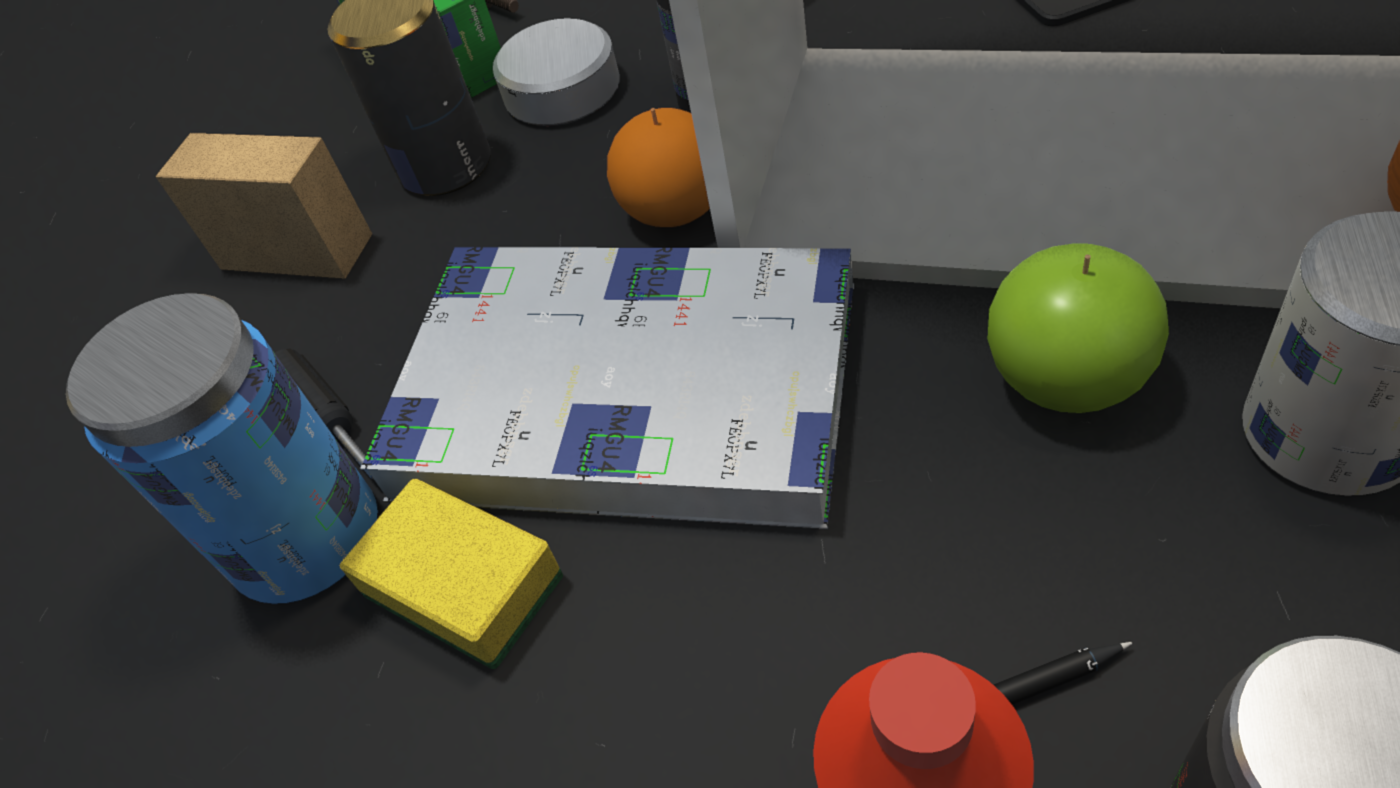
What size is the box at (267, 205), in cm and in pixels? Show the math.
Actual size ≈ 10.9 cm
Edge pixels: (174, 202), (358, 208)
Apparent size = √((358 - 174)² + (208 - 202)²) = 184 px
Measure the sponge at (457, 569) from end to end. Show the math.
Actual size ≈ 9.1 cm
Edge pixels: (374, 523), (535, 614)
Apparent size = √((535 - 374)² + (614 - 523)²) = 185 px
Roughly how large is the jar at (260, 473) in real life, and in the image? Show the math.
Actual size ≈ 15.0 cm
Edge pixels: (110, 323), (344, 557)
Apparent size = √((344 - 110)² + (557 - 323)²) = 331 px
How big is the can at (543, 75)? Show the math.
Actual size ≈ 8.1 cm
Edge pixels: (499, 86), (614, 58)
Apparent size = √((614 - 499)² + (86 - 58)²) = 118 px
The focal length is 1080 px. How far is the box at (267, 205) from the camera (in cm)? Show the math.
Depth = focal length · actual size / apparent size = 1080 · 10.9 / 184 = 64.0 cm
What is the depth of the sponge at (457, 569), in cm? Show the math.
Depth = focal length · actual size / apparent size = 1080 · 9.1 / 185 = 53.1 cm
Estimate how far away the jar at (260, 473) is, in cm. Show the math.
Depth = focal length · actual size / apparent size = 1080 · 15.0 / 331 = 48.9 cm
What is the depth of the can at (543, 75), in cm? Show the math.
Depth = focal length · actual size / apparent size = 1080 · 8.1 / 118 = 74.1 cm
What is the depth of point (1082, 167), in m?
0.62
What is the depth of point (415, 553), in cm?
50.6
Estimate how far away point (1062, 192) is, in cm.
61.4
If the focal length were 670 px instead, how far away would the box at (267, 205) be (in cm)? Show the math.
Depth = focal length · actual size / apparent size = 670 · 10.9 / 184 = 39.7 cm
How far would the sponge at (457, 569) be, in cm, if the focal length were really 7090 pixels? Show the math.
Depth = focal length · actual size / apparent size = 7090 · 9.1 / 185 = 348.8 cm
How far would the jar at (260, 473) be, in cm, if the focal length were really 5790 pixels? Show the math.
Depth = focal length · actual size / apparent size = 5790 · 15.0 / 331 = 262.4 cm
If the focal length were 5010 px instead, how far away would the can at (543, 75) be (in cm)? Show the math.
Depth = focal length · actual size / apparent size = 5010 · 8.1 / 118 = 343.9 cm
